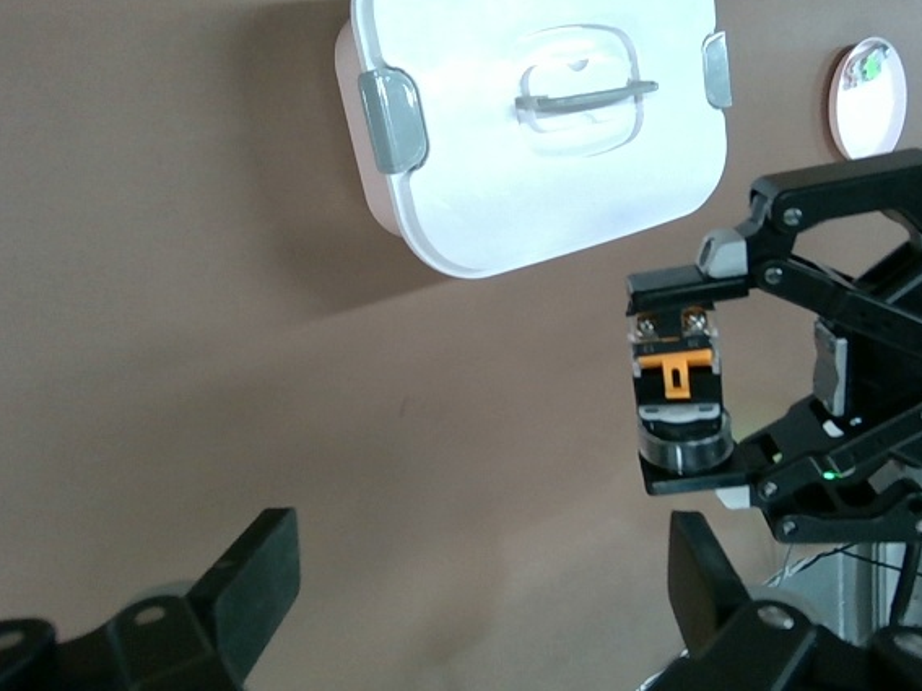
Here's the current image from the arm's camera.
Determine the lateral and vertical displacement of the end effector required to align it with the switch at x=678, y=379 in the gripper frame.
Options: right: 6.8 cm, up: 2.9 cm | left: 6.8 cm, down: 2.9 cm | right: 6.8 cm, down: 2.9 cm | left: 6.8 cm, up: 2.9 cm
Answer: right: 6.8 cm, up: 2.9 cm
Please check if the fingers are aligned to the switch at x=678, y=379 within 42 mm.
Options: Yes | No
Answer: No
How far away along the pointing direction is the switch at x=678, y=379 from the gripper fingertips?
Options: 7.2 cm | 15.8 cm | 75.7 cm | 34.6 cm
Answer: 7.2 cm
